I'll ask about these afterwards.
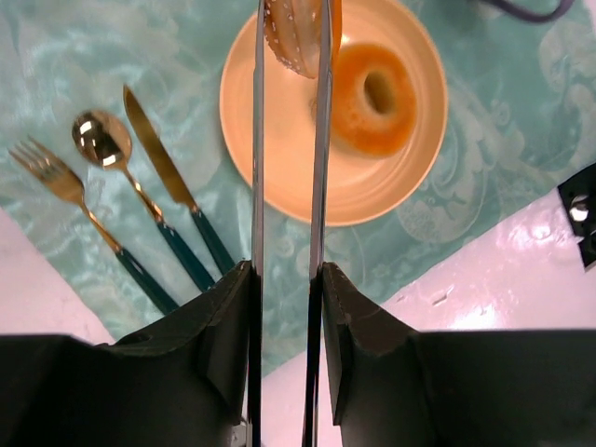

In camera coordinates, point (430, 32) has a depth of 333 millimeters.
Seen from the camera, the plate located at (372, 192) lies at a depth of 336 millimeters.
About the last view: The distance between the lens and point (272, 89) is 309 millimeters.
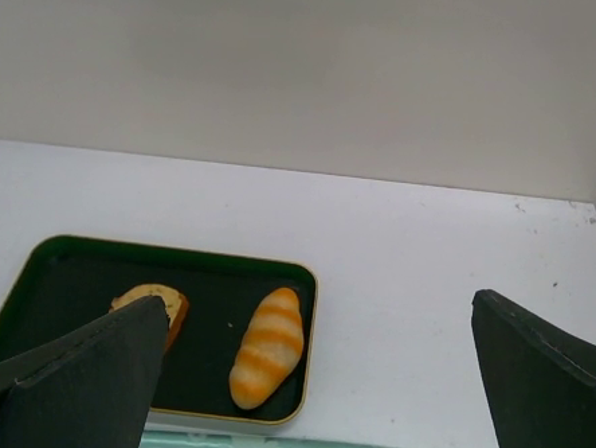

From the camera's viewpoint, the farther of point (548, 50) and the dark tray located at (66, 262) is the dark tray located at (66, 262).
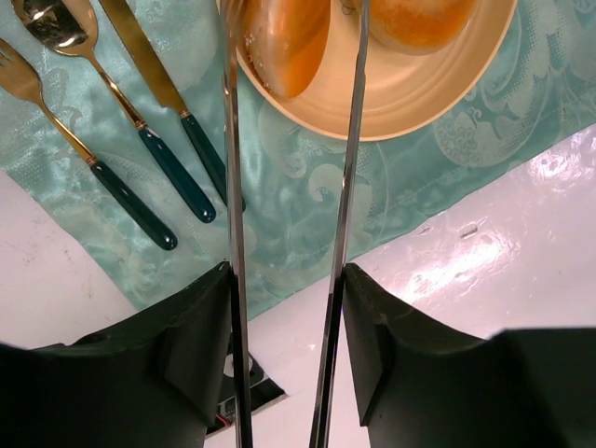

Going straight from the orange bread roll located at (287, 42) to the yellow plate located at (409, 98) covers 109 millimeters.
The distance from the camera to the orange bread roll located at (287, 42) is 203 millimeters.
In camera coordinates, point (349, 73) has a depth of 259 millimeters.
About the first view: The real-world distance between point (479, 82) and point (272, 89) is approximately 202 millimeters.
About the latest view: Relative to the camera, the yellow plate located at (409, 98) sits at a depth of 267 millimeters.
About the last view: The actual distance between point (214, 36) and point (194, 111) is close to 50 millimeters.
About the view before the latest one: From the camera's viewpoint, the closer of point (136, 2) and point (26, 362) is point (26, 362).
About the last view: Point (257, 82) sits 232 millimeters from the camera.
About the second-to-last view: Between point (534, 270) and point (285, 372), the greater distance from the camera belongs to point (534, 270).
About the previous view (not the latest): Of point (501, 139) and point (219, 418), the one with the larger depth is point (501, 139).
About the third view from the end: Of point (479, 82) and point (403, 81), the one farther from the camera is point (479, 82).
